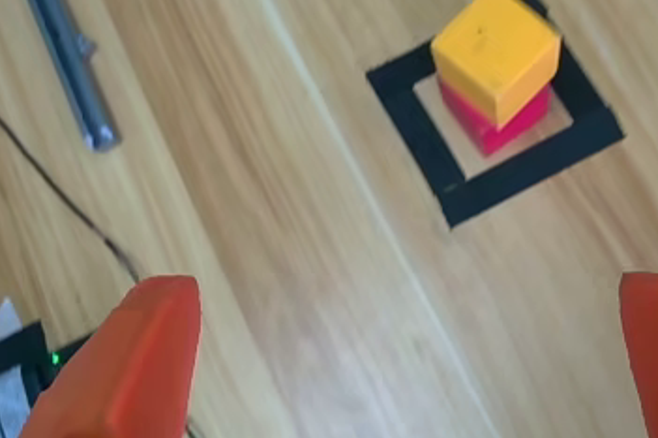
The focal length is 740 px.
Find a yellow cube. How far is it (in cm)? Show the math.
Pixel: (497, 55)
Edges: (458, 15), (535, 92)
Apparent span = √((535 - 458)² + (92 - 15)²) = 109 px
True span ≈ 4.9 cm
Distance = focal length · true span / apparent span = 740 · 4.9 / 109 = 33.3 cm
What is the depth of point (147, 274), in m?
0.409
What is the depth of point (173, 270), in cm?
40.7
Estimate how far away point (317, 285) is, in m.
0.391
